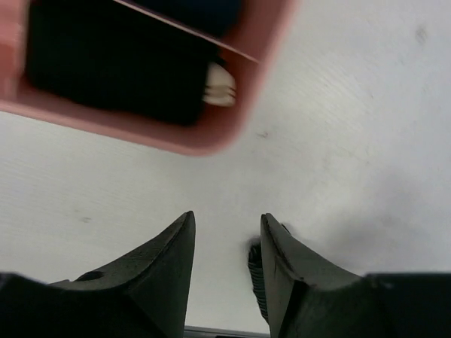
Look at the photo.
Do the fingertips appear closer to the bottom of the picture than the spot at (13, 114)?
Yes.
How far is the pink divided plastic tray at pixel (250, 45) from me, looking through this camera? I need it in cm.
18.4cm.
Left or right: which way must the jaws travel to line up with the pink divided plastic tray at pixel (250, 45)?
Right.
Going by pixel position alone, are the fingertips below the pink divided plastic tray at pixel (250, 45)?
Yes.
